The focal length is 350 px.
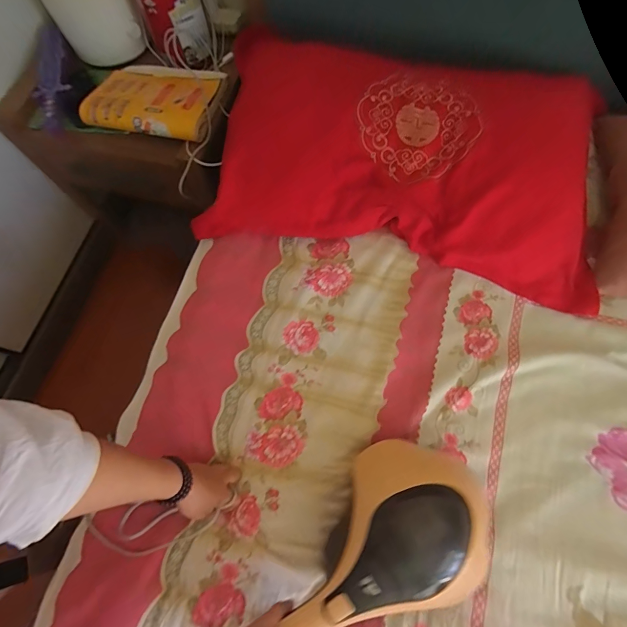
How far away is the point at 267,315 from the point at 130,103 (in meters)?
0.509

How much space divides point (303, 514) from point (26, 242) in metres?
1.169

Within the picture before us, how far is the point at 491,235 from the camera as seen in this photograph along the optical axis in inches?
23.43

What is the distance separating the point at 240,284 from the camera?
623mm

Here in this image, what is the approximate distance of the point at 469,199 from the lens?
0.591m

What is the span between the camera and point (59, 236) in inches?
43.11

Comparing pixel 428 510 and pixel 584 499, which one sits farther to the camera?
pixel 584 499

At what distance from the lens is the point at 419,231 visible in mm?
610

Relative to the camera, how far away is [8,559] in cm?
47.6

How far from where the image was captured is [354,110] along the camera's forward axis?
0.607 metres

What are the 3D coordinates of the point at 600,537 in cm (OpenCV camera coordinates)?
(40.3, 31.4, 48.6)

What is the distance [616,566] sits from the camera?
471 millimetres

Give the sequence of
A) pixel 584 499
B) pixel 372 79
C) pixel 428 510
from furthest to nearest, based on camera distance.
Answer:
pixel 372 79
pixel 584 499
pixel 428 510

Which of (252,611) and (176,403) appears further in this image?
(176,403)

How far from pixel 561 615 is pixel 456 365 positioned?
346mm

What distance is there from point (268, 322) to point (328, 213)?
223mm

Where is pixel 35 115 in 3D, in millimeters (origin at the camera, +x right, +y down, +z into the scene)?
(-583, -415, 727)

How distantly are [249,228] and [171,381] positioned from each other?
301mm

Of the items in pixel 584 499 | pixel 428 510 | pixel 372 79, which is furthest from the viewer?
pixel 372 79

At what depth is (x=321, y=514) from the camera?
51.4 cm

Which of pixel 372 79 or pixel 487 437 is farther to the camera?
pixel 372 79

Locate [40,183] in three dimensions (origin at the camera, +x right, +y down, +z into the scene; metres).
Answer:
(-0.719, -0.342, 0.914)

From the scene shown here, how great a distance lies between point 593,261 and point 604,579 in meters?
0.487
